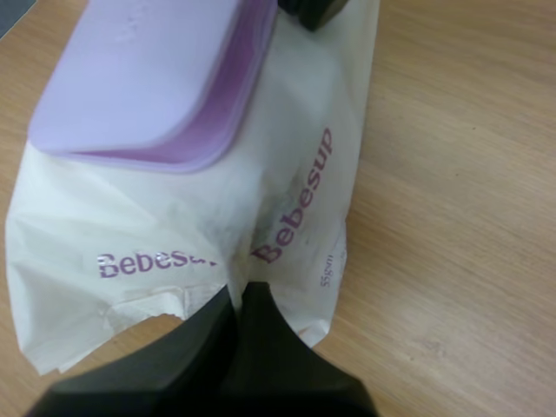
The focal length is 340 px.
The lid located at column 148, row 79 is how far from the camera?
The camera is 3.3 in from the lid located at column 148, row 79.

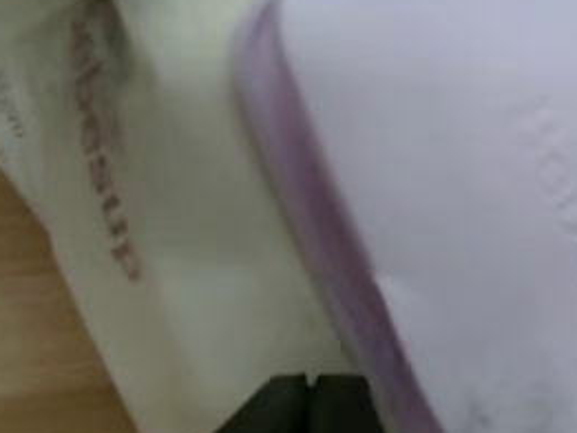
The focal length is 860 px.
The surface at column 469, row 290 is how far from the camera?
The camera is 4.6 in from the surface at column 469, row 290.

